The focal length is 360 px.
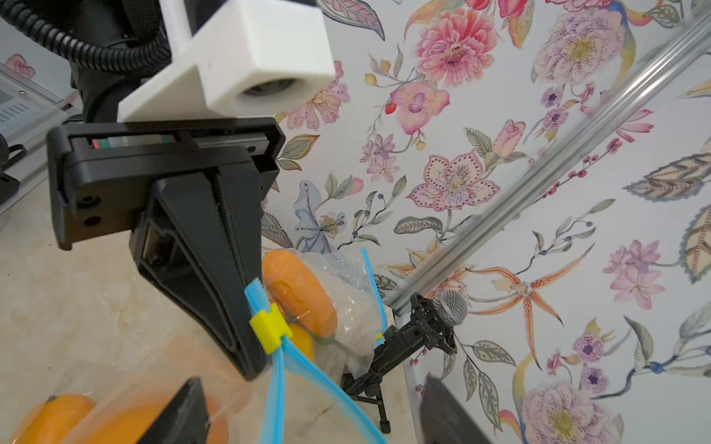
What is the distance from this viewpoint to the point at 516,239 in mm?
736

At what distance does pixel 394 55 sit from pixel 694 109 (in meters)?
0.458

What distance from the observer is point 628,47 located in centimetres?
62.9

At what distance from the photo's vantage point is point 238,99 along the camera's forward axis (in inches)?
3.87

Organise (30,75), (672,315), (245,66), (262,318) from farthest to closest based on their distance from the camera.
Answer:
(30,75)
(672,315)
(262,318)
(245,66)

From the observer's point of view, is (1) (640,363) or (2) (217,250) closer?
(2) (217,250)

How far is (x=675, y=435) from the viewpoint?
1.455 ft

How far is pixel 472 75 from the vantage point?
635 millimetres

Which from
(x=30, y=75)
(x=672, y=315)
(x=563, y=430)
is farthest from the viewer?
(x=30, y=75)

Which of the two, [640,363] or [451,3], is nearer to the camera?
[640,363]

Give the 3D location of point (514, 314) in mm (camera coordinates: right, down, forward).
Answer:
(275, 149, 668)

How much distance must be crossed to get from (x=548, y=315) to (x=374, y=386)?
303mm

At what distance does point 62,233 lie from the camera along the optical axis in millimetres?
119

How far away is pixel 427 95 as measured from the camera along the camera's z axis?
0.649m

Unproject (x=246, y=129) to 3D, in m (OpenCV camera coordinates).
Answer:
(-0.054, -0.042, 0.165)

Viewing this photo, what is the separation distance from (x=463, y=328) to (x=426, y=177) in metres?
0.292

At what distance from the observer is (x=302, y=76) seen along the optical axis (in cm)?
9.4

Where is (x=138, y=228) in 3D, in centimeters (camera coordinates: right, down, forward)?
(-9.0, 0.2, 13.8)

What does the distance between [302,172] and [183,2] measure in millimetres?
625

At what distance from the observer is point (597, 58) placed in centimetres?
63.6

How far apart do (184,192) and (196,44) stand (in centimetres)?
5.6

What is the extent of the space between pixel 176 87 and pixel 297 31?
0.048 meters

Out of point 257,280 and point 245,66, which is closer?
point 245,66
